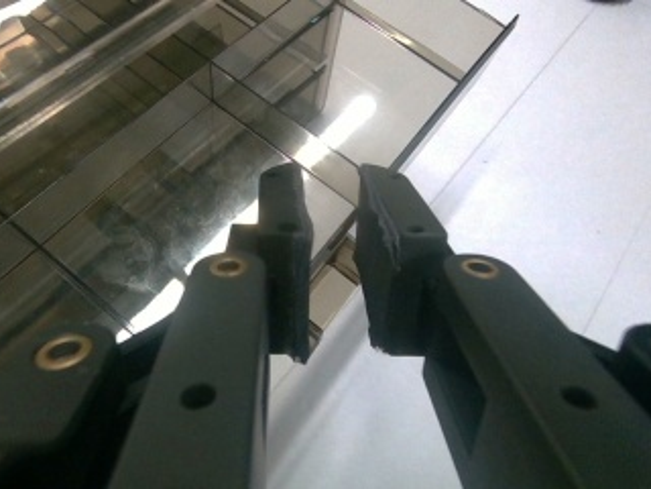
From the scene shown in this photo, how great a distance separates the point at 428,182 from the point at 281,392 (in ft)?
0.423

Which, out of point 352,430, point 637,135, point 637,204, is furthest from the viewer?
point 637,135

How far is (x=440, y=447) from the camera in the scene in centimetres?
18.0

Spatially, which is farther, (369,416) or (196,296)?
(369,416)

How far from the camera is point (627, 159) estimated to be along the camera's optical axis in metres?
0.262

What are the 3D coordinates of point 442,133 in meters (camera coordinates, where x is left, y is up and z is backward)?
(-0.065, 0.062, -0.249)

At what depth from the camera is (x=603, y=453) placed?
0.047 meters

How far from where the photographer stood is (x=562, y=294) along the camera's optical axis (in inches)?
8.58

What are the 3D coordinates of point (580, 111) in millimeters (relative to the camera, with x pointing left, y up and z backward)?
(-153, 80, -273)

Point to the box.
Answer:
(123, 153)

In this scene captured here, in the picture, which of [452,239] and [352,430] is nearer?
[352,430]

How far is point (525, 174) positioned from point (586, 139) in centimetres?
5.2

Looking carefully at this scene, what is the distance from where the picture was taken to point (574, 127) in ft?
0.874

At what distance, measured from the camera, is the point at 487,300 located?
0.071 metres

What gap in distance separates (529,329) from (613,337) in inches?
7.22

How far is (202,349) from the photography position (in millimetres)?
60

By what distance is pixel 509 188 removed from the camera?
0.240m
